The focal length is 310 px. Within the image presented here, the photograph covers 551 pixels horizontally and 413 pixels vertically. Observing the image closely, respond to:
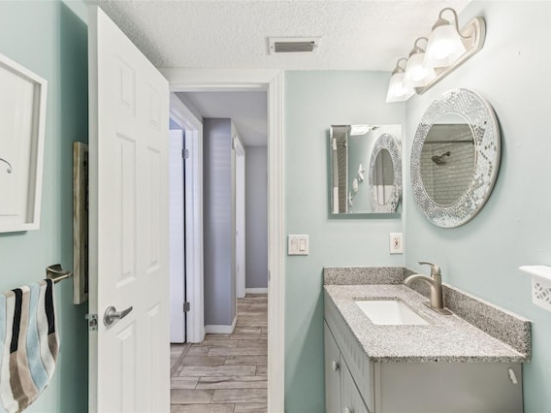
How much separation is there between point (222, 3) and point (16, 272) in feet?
3.91

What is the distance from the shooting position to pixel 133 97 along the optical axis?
133 cm

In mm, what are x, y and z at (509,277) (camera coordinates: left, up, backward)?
(-790, -240, -1014)

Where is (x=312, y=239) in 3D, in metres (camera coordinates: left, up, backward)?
(-0.22, -0.20, -1.80)

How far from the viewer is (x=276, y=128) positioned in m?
1.78

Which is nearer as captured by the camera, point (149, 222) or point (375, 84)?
point (149, 222)

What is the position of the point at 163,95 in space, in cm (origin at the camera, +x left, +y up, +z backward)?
(59, 59, -164)

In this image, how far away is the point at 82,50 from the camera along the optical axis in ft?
4.03

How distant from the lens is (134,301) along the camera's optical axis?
132 cm

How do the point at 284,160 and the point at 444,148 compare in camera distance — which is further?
the point at 284,160

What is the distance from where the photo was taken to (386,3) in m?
1.21

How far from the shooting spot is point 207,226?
3.17 m

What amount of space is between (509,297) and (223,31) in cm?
157

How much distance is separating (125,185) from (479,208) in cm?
139

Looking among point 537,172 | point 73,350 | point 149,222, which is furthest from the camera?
point 149,222

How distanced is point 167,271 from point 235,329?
1.90 meters

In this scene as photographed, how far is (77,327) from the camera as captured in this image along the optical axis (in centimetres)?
120

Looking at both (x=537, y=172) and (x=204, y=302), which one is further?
(x=204, y=302)

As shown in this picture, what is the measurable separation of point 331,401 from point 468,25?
6.05ft

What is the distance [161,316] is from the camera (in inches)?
63.4

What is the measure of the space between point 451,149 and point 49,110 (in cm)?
154

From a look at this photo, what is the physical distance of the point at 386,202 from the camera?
179 cm

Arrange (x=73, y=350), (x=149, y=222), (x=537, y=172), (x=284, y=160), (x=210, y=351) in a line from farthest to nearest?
(x=210, y=351), (x=284, y=160), (x=149, y=222), (x=73, y=350), (x=537, y=172)
